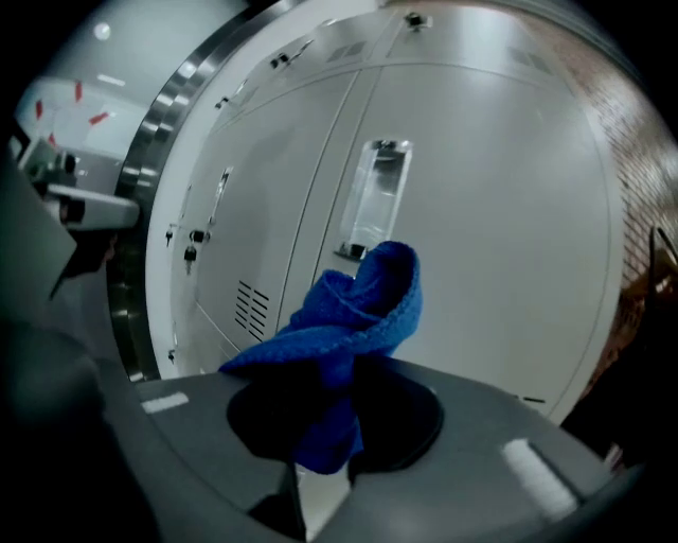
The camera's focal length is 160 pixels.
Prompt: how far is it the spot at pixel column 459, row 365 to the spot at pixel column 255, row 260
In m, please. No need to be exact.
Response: 0.22 metres

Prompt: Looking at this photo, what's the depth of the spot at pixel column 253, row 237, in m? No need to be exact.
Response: 0.18 metres

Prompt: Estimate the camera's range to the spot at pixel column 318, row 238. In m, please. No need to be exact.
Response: 0.14 metres

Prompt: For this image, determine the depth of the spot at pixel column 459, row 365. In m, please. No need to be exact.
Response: 0.09 metres

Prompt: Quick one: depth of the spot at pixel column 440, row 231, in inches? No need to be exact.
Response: 4 inches

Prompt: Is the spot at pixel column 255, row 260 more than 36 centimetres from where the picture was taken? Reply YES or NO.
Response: NO

